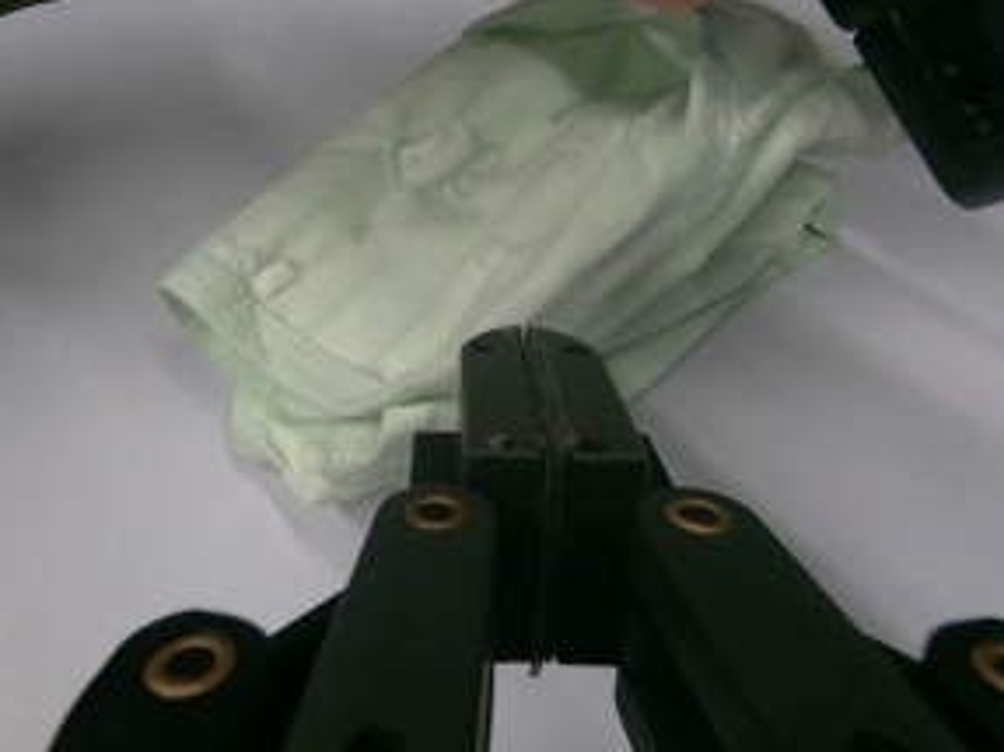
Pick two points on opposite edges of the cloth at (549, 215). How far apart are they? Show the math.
True span: about 14.0 cm
Edge pixels: (242, 457), (792, 24)
Span in the image = sqrt((792 - 242)^2 + (457 - 24)^2) = 700 px
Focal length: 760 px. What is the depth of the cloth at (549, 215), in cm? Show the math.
Distance from the camera = focal length * true span / span in the image = 760 * 14.0 / 700 = 15.2 cm
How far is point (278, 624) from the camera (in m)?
0.144
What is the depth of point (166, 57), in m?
0.244
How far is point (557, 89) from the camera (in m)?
0.172
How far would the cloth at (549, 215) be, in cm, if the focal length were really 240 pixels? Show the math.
Distance from the camera = focal length * true span / span in the image = 240 * 14.0 / 700 = 4.8 cm
